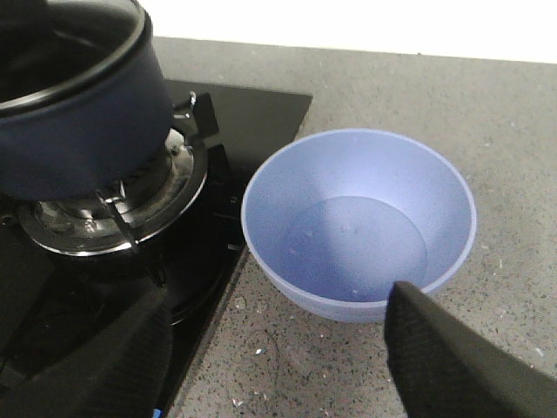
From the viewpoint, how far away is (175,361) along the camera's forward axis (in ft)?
0.961

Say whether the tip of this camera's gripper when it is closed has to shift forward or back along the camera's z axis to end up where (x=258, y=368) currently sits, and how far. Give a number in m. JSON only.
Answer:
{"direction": "forward", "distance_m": 0.170}

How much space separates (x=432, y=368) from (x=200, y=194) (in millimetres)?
327

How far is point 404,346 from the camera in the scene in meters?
0.101

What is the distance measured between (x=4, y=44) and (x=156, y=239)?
0.576ft

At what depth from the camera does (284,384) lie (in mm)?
279

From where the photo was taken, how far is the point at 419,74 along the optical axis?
19.09 inches

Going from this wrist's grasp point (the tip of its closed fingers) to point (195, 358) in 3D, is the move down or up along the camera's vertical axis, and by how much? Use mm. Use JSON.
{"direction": "down", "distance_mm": 78}

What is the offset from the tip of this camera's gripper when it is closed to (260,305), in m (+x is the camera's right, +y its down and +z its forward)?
(-0.017, 0.047, 0.201)

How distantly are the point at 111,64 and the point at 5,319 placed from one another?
0.210m

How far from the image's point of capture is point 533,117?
418 mm

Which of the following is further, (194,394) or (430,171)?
(430,171)

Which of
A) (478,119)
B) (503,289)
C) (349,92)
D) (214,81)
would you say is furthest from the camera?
(214,81)

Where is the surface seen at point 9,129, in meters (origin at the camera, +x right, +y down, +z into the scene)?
(-0.167, -0.043, 0.263)

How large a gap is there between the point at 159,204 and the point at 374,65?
0.301m

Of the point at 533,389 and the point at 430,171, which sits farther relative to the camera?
the point at 430,171

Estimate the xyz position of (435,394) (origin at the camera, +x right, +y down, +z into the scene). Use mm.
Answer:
(31, 39, 85)

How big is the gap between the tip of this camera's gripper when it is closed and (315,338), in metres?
0.192

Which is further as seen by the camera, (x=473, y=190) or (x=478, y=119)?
(x=478, y=119)

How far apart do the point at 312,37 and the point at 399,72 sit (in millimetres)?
127

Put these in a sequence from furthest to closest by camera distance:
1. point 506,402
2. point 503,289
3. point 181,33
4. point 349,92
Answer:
point 181,33 > point 349,92 > point 503,289 > point 506,402

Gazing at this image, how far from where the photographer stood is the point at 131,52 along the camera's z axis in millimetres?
291

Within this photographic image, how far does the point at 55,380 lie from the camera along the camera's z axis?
71 mm

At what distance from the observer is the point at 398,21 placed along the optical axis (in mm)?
503

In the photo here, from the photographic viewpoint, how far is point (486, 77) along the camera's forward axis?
1.533ft

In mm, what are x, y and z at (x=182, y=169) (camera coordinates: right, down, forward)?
(-95, -29, 406)

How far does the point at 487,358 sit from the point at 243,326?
249 millimetres
